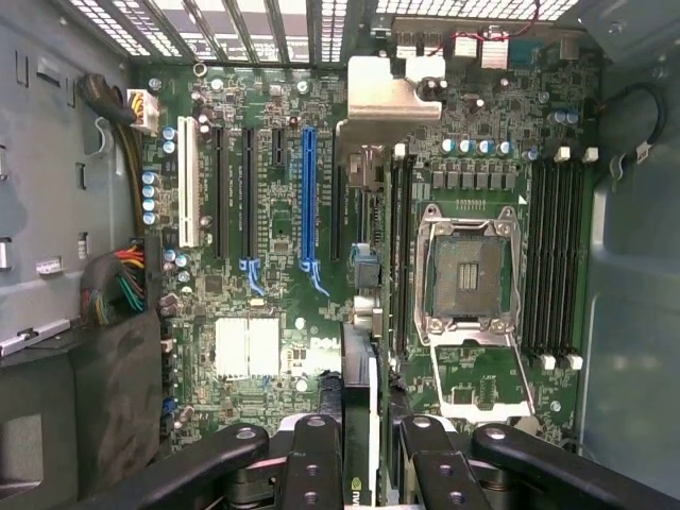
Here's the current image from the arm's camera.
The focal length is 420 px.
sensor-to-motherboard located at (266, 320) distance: 296 mm
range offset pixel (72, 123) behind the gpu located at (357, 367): 83 mm
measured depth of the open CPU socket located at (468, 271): 302 mm
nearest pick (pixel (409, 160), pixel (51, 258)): pixel (51, 258)
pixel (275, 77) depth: 286 mm
